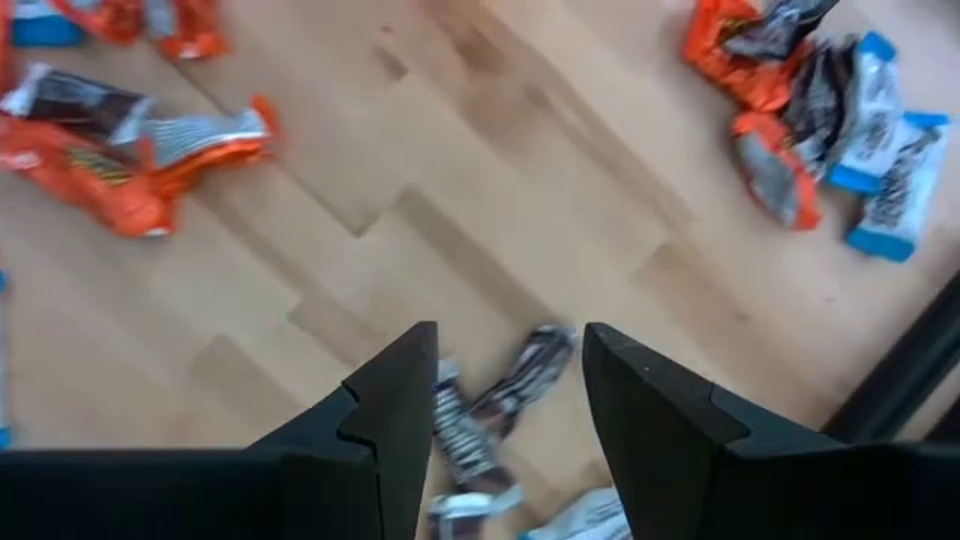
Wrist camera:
<question>gripper to the orange wrapper at (68, 165): go left or go right?</question>
<answer>Left</answer>
<question>What offset, measured in the gripper's frame, separates the fingertips from the orange-wrapped candy at (782, 182)?</question>
<answer>159 millimetres right, then 6 millimetres up, then 173 millimetres forward</answer>
<question>Estimate depth: the orange wrapper at (68, 165).</question>
<answer>241 millimetres</answer>
<question>How far above or below the gripper's pointing line is the orange wrapper at (68, 165) in the wrist camera image?</question>
<answer>19 millimetres up</answer>
